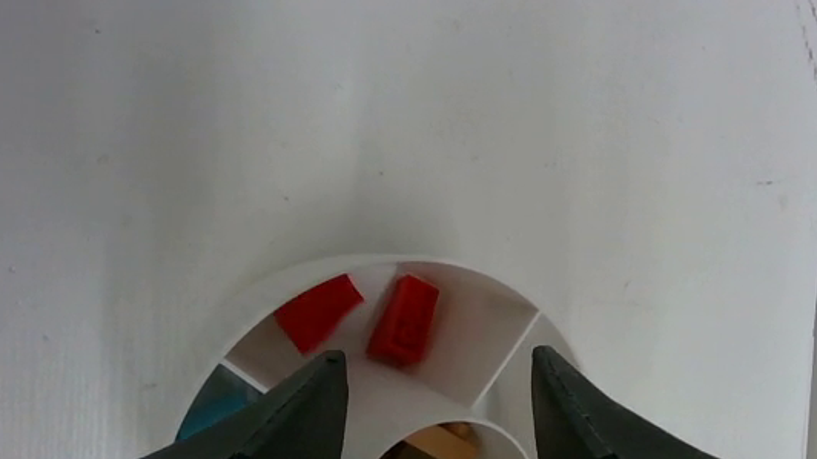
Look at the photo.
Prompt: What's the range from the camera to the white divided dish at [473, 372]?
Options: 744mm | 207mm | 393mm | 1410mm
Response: 207mm

